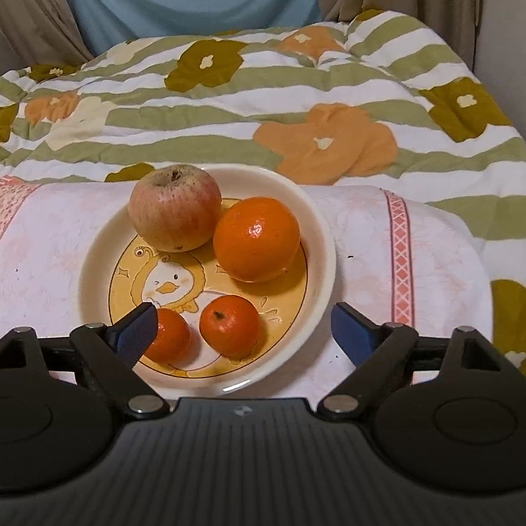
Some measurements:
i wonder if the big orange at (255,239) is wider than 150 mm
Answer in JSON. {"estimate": false}
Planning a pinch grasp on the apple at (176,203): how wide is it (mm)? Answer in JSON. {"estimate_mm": 73}
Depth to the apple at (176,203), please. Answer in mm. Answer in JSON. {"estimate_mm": 231}
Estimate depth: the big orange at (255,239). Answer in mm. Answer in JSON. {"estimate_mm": 214}
